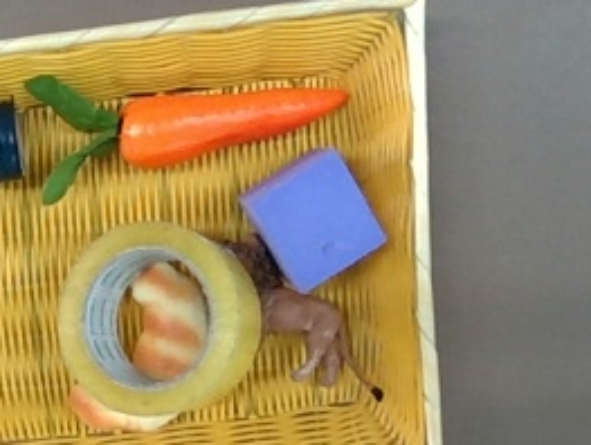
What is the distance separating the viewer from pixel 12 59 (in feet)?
1.540

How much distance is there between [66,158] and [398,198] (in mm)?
203

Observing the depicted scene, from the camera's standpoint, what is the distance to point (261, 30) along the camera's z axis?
49.7 centimetres

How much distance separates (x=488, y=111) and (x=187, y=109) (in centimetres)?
19.3

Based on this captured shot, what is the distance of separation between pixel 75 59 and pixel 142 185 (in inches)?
3.82

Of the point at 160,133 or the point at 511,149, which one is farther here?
the point at 511,149

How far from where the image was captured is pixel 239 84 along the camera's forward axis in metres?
0.552

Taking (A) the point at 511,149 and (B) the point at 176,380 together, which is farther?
(A) the point at 511,149

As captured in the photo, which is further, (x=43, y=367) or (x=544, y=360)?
(x=544, y=360)

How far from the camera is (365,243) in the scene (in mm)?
510

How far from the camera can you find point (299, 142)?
22.11 inches

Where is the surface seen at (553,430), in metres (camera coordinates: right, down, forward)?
(0.170, 0.140, 0.610)

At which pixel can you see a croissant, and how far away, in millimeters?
(167, 318), 527 millimeters

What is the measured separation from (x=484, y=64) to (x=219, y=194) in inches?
7.23

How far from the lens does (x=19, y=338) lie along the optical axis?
0.544m

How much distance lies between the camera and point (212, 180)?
1.816 feet

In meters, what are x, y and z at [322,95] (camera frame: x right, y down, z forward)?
(0.014, -0.076, 0.542)

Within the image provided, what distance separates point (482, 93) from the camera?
0.577m
